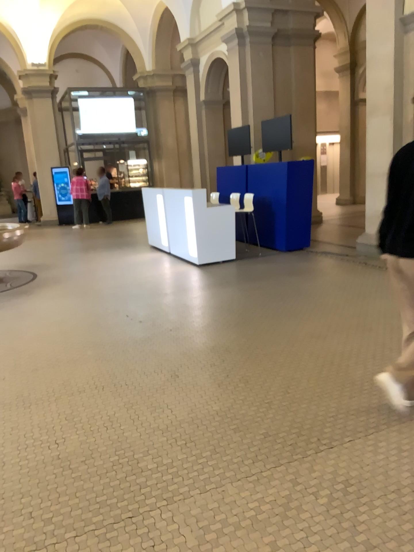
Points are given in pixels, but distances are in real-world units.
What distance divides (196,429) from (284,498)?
72cm

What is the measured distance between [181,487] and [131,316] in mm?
2730

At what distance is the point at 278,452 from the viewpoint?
2.35 meters

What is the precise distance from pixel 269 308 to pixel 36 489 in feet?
9.77

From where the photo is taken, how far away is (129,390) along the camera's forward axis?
3.13 m

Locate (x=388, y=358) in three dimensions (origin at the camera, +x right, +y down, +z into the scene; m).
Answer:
(1.31, 0.61, 3.37)

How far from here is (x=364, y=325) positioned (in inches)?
159

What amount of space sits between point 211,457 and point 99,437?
26.2 inches

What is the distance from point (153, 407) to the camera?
9.46ft

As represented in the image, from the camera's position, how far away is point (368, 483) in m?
2.09

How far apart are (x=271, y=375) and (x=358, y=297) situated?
200 cm

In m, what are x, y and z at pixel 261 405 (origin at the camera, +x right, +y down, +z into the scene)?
(0.32, 0.80, 2.83)

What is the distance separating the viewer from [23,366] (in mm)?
3662

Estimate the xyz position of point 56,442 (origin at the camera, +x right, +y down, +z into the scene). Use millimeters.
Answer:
(-843, 931, 2576)

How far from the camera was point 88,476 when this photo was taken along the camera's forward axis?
7.42 ft

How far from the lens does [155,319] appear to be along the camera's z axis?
182 inches

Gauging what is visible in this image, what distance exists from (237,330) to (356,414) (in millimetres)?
1666

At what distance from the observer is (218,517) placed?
194 centimetres
